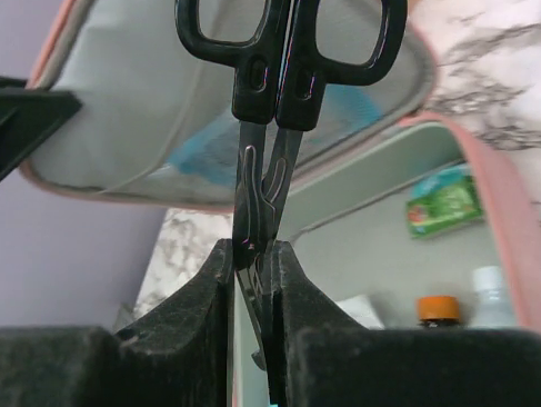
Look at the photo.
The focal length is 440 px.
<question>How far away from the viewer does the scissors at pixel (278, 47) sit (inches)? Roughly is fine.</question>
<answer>5in</answer>
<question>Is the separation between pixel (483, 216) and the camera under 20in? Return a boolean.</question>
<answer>true</answer>
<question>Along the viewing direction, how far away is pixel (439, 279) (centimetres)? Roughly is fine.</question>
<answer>34cm</answer>
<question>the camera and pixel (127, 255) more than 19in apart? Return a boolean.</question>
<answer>true</answer>
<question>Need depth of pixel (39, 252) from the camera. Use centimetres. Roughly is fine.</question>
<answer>68cm</answer>
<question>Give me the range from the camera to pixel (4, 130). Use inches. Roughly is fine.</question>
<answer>11in</answer>
